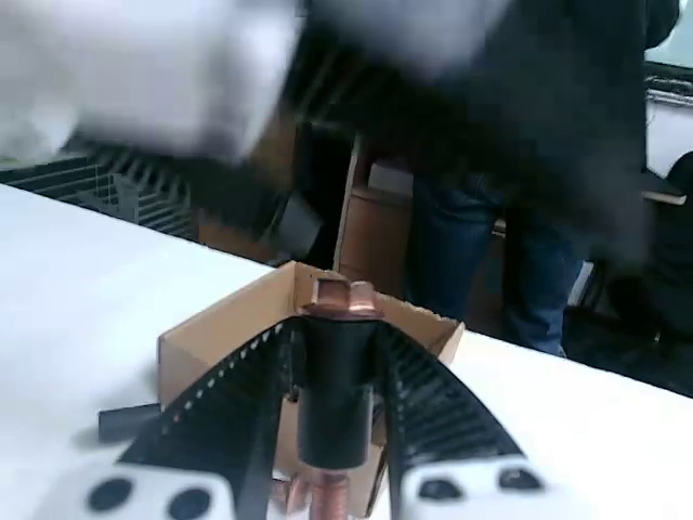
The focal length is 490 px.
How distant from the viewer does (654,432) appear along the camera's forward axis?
0.37 m

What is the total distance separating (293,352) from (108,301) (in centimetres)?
34.1

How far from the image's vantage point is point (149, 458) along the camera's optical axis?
0.08m

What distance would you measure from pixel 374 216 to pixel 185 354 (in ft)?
2.79

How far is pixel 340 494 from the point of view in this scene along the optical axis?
0.14 meters

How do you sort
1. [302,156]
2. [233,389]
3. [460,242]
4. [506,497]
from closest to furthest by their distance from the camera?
[506,497]
[233,389]
[460,242]
[302,156]

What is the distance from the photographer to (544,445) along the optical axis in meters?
0.34

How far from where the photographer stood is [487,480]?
77mm

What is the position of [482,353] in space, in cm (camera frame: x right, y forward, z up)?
(11.0, 43.1, -8.2)

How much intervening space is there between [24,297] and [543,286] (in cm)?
79.3

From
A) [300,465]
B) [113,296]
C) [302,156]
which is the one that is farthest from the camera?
[302,156]

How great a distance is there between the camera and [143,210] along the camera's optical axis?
1105mm

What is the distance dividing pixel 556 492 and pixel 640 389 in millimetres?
411

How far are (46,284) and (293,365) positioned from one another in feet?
1.25

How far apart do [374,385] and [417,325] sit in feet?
0.83

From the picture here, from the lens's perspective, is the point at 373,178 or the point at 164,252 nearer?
the point at 164,252

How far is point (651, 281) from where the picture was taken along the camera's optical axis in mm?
1342

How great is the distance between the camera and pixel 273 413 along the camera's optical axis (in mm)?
105

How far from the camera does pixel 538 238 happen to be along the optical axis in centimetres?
85.9

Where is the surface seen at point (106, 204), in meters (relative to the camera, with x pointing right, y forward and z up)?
(-0.539, 1.054, 0.120)

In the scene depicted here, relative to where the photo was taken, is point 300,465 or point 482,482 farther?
point 300,465

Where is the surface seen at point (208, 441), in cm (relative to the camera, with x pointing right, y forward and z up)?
(-2.6, 8.7, -3.2)

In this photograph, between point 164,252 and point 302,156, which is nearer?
point 164,252
